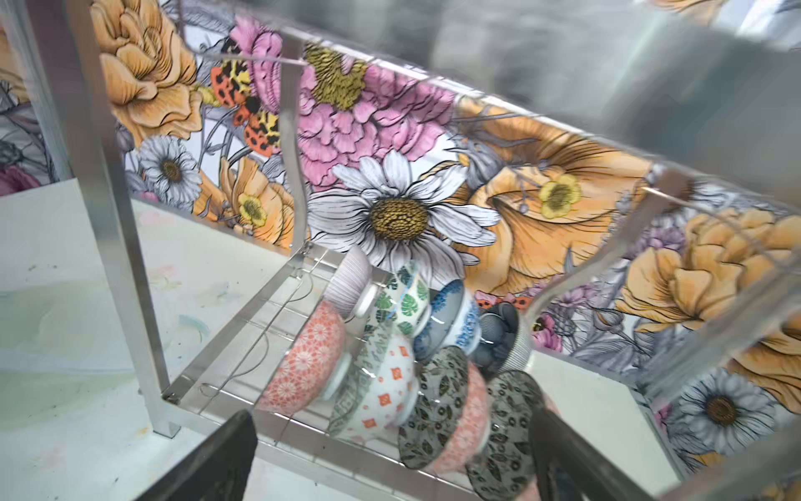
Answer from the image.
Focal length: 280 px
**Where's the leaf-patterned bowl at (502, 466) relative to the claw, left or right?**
right

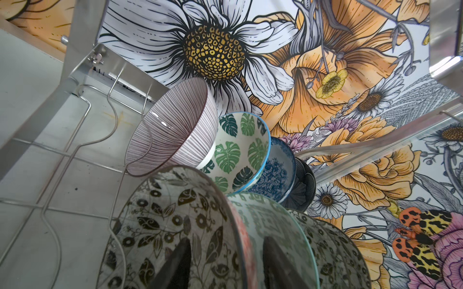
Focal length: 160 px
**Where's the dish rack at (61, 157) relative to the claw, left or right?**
left

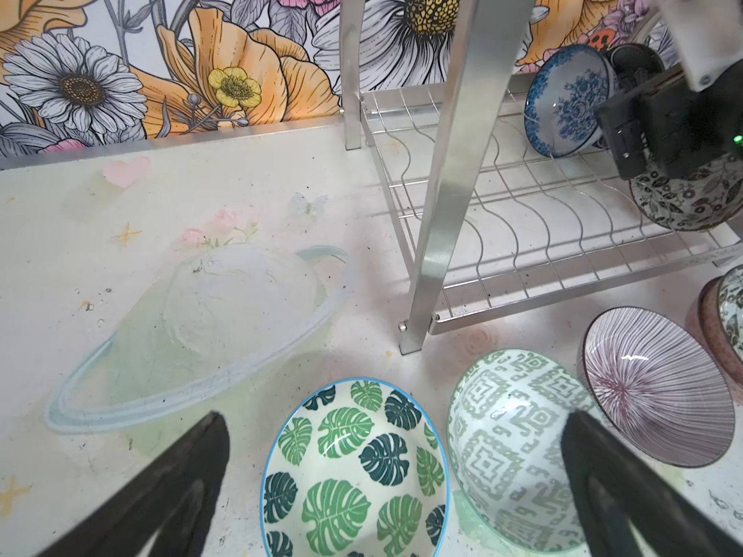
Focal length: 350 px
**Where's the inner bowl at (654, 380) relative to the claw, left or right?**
right

